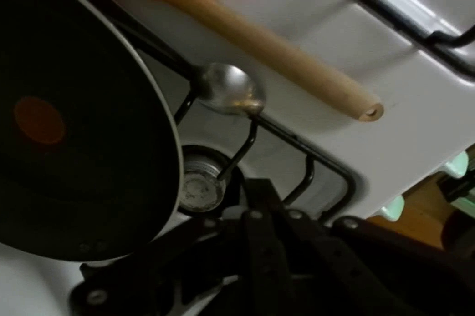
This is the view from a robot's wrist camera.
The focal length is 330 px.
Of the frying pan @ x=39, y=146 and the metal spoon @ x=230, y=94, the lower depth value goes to the metal spoon.
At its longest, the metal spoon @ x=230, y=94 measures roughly 0.052 m.
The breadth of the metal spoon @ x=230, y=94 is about 0.037 m.
